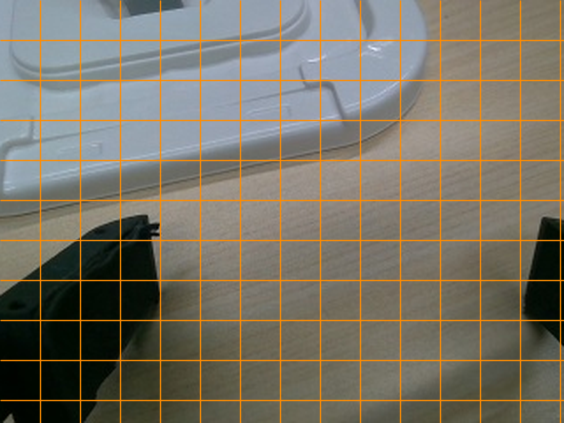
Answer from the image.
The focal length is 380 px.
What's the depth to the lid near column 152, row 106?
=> 12.0cm
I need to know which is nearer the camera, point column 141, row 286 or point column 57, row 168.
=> point column 141, row 286
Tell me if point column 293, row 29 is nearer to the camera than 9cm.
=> nope
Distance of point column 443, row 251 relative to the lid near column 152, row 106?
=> 9.6cm
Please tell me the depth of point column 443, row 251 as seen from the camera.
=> 10.2cm
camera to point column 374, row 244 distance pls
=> 10.4cm
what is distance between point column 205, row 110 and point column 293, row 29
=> 4.3cm
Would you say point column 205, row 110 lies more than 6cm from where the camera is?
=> yep
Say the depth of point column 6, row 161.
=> 11.4cm
